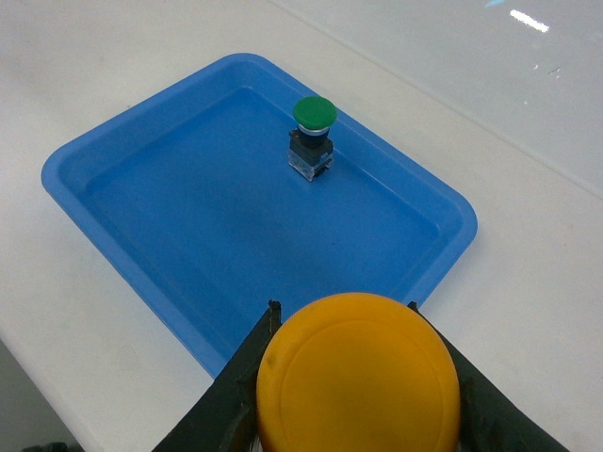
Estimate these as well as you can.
Depth reading at the surface at (245, 380)?
A) 2 cm
B) 4 cm
C) 13 cm
D) 7 cm
=> D
Let me know the depth of the yellow button at pixel (358, 377).
A) 16 cm
B) 11 cm
C) 7 cm
=> C
The surface at (474, 207) vs the surface at (98, 333): how much deeper into the scene is the first?
A) 31 cm
B) 9 cm
C) 17 cm
=> B
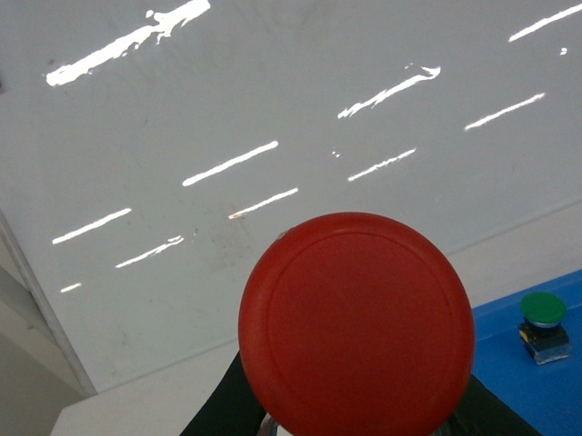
Depth reading at the red button at pixel (357, 327)? Report lengths in cm. No need to be exact.
=> 6 cm
Let me know the depth of the surface at (376, 98).
A) 16 cm
B) 24 cm
C) 36 cm
D) 54 cm
=> D
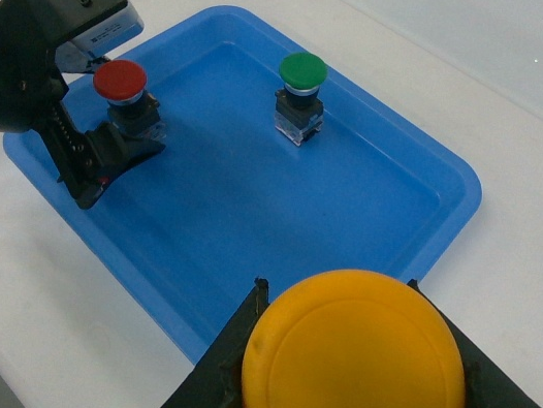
Depth reading at the surface at (211, 226)?
A) 33 cm
B) 19 cm
C) 104 cm
D) 59 cm
=> A
Let me know the depth of the surface at (252, 97).
A) 19 cm
B) 41 cm
=> B
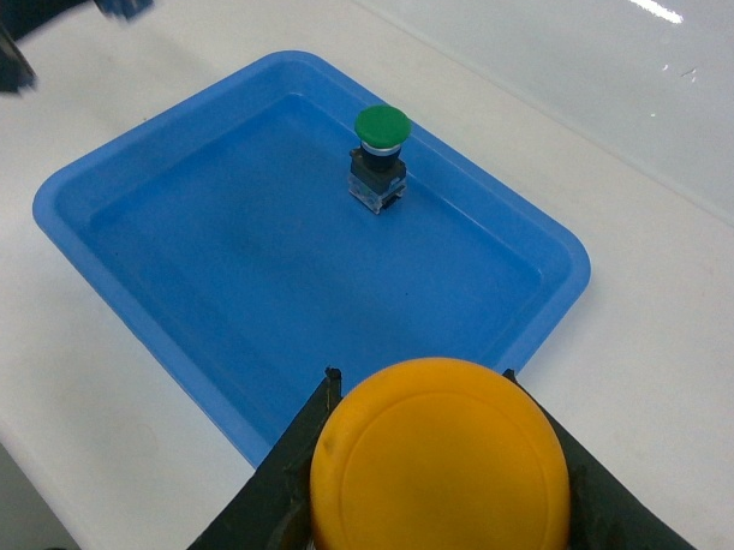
Depth reading at the yellow-capped push-button switch at pixel (440, 459)?
A) 7 cm
B) 2 cm
C) 3 cm
D) 13 cm
=> A
Let me know the depth of the surface at (42, 419).
A) 57 cm
B) 29 cm
=> B
